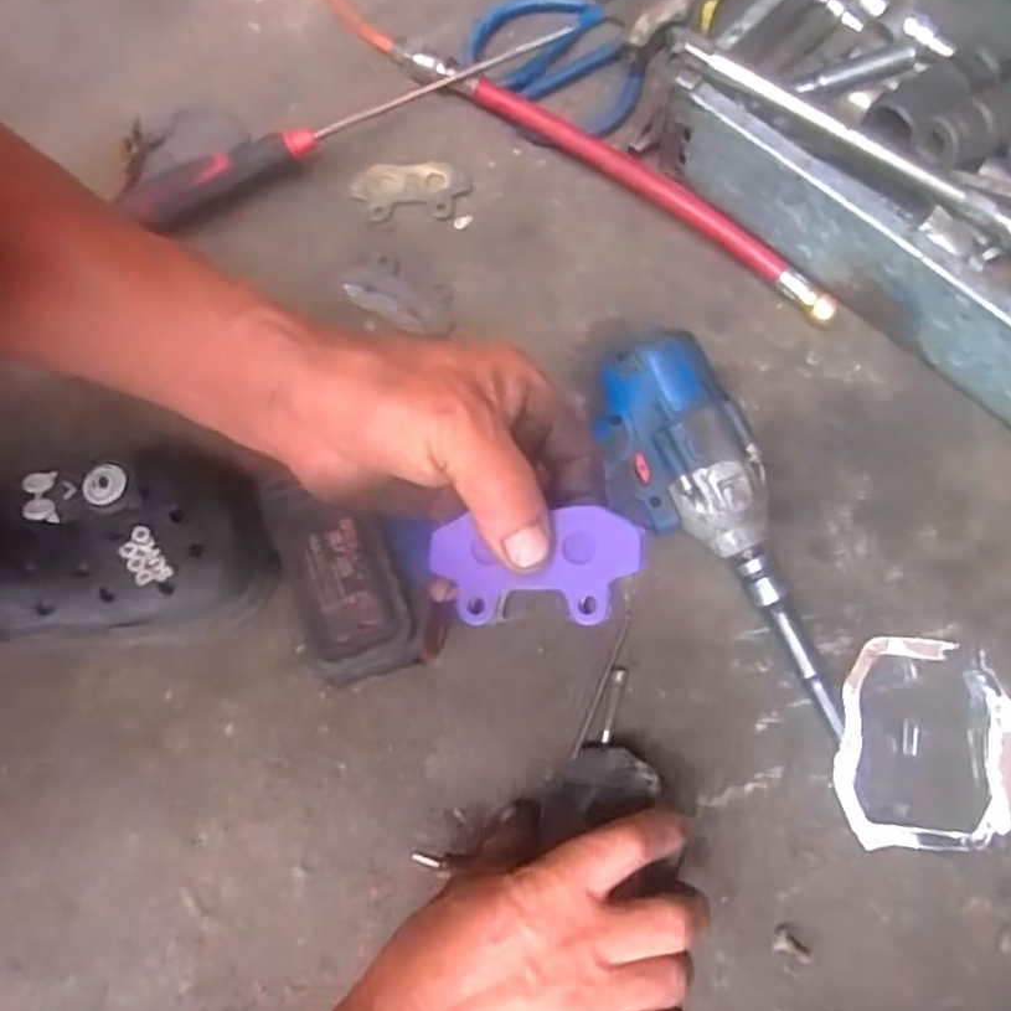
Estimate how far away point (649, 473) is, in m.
0.38
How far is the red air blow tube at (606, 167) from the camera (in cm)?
51.8
